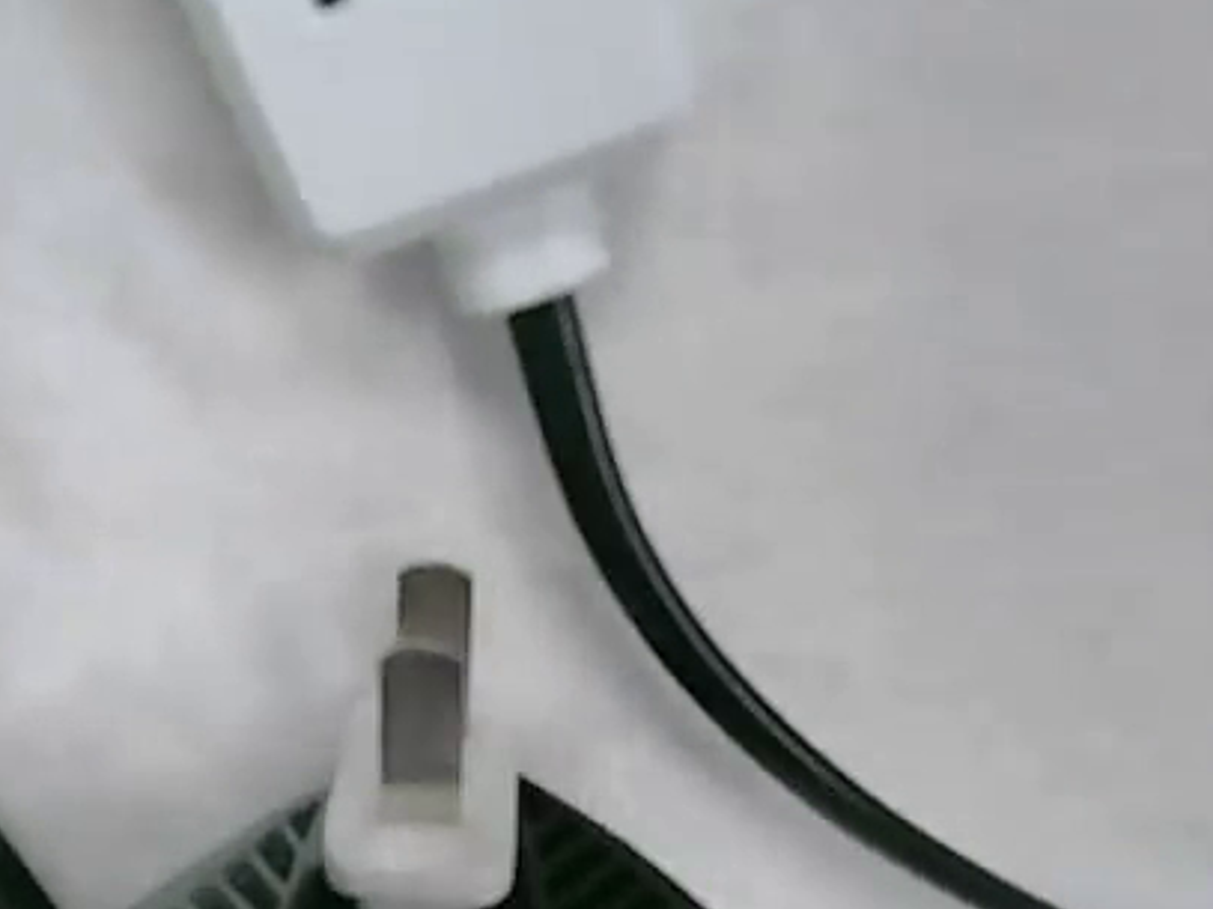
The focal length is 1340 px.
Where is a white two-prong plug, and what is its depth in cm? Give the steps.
Location: (421, 812)
Edge pixels: (325, 847), (512, 858)
Span in pixels = sqrt((512 - 325)^2 + (858 - 847)^2) = 187 px
Physical span ≈ 1.5 cm
Distance from the camera = focal length * physical span / span in pixels = 1340 * 1.5 / 187 = 10.7 cm
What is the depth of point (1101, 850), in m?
0.121
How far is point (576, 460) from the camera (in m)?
0.105
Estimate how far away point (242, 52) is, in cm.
8.3
